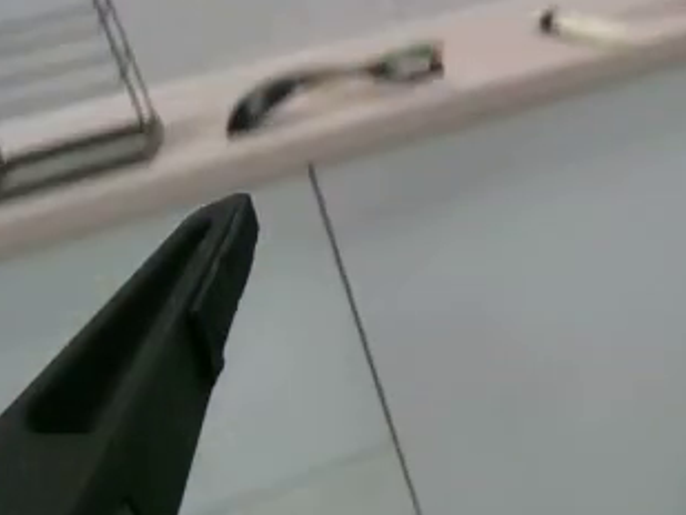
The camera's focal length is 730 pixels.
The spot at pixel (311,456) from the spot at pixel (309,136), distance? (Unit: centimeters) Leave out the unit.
24

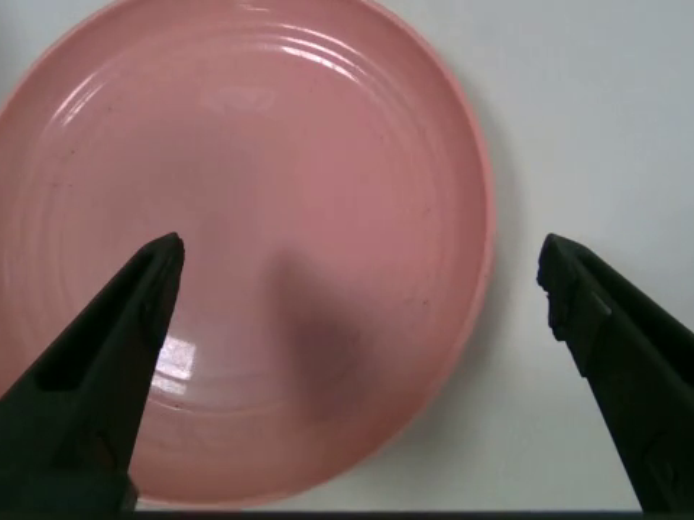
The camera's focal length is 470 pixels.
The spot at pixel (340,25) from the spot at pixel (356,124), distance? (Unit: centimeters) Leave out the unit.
3

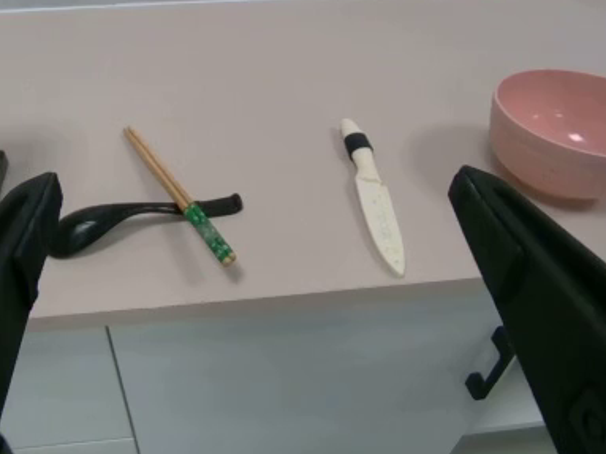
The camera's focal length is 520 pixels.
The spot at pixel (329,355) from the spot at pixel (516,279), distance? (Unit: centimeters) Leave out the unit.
38

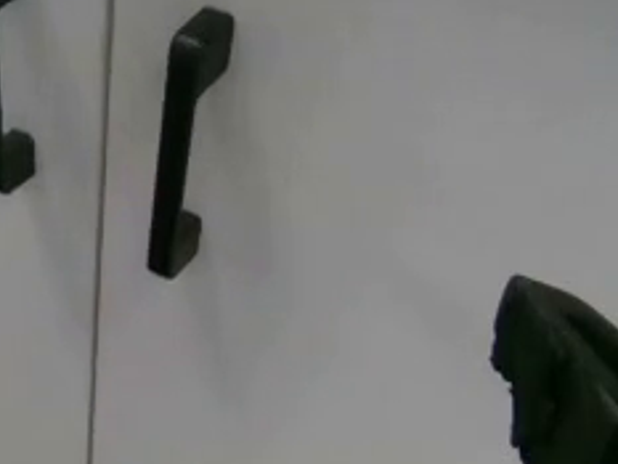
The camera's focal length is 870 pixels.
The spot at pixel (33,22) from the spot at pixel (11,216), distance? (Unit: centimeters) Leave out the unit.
10

